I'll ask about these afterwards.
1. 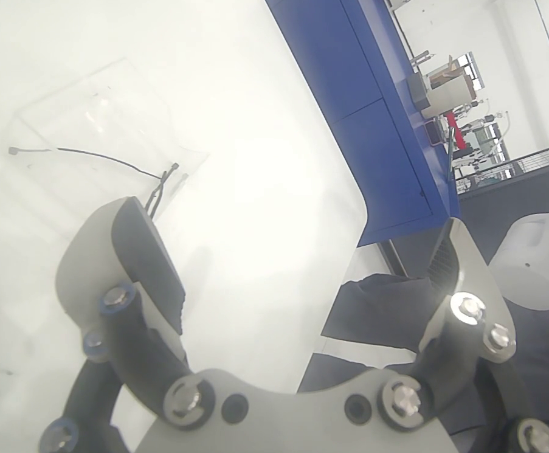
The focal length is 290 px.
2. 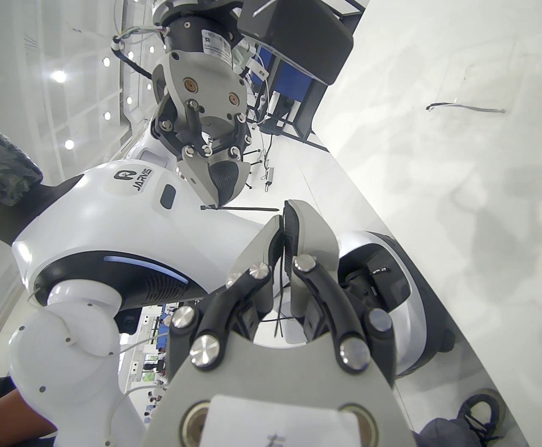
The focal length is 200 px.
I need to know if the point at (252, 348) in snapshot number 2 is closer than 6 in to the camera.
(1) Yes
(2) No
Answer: 1
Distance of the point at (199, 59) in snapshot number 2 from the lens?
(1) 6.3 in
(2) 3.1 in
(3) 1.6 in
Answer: 1
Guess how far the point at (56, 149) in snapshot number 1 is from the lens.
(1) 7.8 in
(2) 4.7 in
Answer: 1
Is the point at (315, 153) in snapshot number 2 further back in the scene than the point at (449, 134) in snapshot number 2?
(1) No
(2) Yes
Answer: 2
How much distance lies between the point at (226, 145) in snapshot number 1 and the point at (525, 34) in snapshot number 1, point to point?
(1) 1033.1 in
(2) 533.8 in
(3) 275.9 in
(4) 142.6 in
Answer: 3
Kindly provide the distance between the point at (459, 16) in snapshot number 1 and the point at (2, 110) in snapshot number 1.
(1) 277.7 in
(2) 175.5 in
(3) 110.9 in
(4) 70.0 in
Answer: 1
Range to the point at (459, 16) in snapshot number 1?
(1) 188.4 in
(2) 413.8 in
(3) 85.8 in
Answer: 1
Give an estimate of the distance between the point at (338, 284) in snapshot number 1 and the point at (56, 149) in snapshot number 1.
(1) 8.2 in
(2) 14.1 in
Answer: 2
